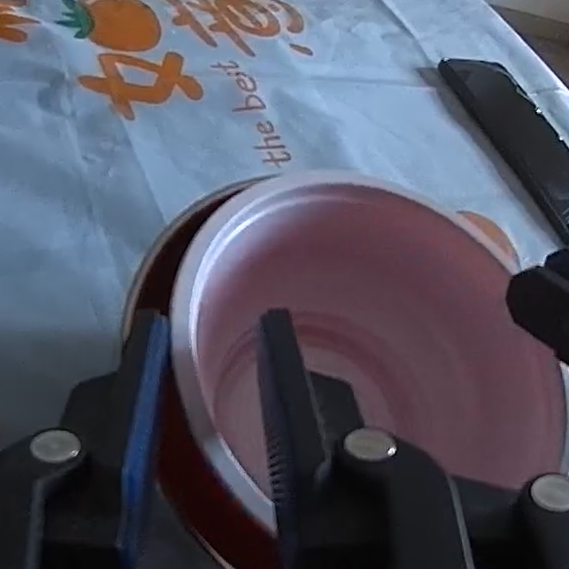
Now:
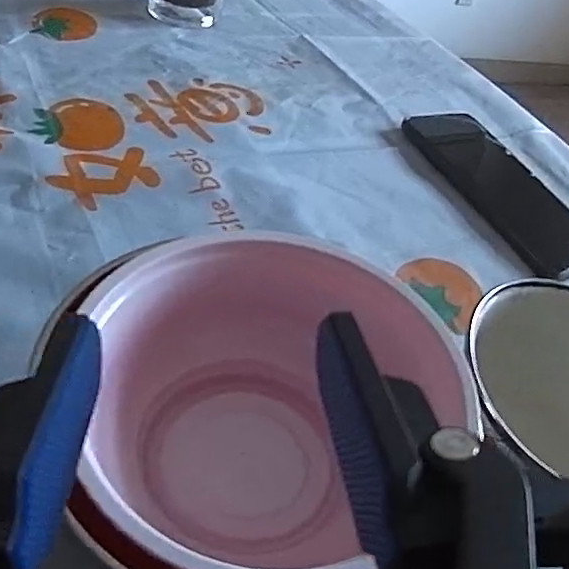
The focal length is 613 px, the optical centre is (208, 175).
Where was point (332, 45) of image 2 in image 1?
out of view
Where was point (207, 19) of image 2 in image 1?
out of view
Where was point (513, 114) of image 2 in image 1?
[538, 70]
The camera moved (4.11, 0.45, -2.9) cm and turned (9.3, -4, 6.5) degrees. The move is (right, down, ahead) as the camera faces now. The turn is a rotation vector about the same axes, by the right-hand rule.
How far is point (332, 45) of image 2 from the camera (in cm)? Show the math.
In image 1: out of view, so can't triangulate
Depth: about 52.2 cm
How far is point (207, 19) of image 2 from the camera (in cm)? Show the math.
In image 1: out of view, so can't triangulate
Depth: about 51.5 cm
